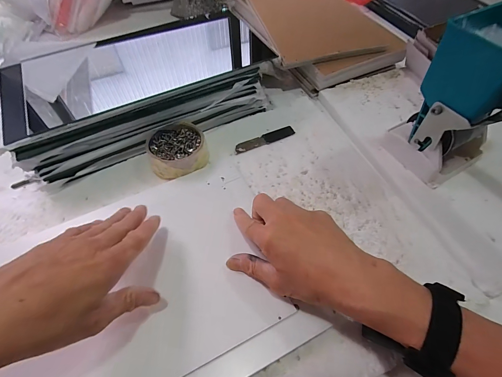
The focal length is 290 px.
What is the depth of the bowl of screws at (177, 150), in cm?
42.5
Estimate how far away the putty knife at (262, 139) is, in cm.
45.9
